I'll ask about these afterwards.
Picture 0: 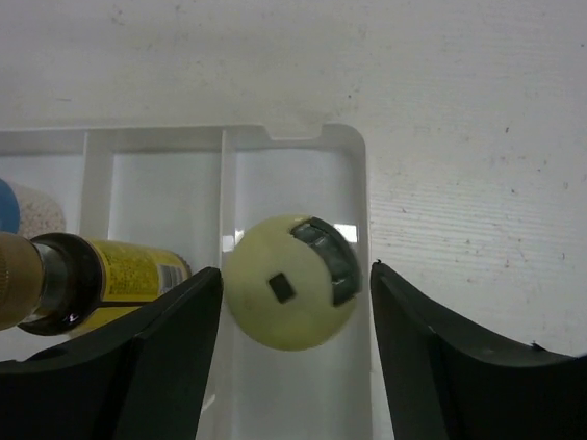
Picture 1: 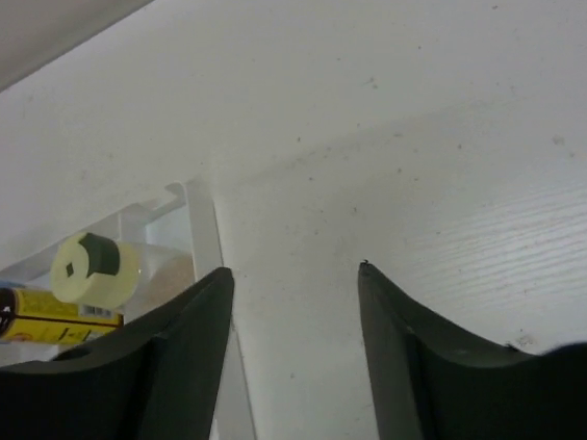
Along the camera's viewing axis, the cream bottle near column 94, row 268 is 25.8 cm out.
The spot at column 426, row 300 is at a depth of 27.0 cm.
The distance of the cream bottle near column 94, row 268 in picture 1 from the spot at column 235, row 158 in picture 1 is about 16.4 cm.
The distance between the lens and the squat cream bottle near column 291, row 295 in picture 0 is 13.6 cm.
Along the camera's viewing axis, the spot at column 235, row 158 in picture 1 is 37.8 cm out.
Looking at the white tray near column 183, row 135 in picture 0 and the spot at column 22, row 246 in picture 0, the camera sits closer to the spot at column 22, row 246 in picture 0.
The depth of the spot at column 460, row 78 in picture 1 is 30.3 cm.
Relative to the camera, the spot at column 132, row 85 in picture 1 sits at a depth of 47.8 cm.
